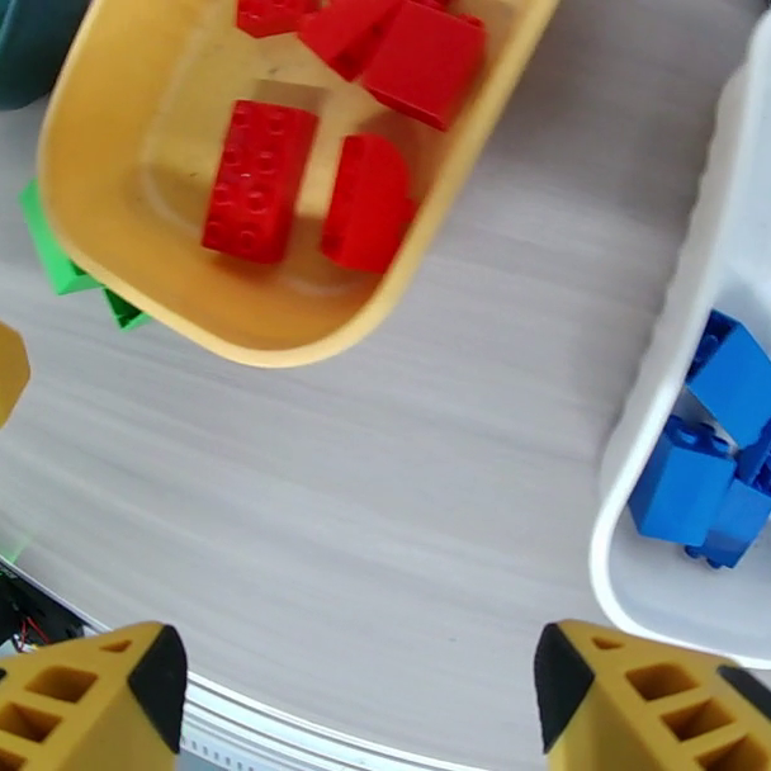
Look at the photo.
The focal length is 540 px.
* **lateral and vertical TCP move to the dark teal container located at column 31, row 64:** 178 mm left, then 149 mm up.
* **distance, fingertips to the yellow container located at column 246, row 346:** 108 mm.
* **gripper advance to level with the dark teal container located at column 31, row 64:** 189 mm.
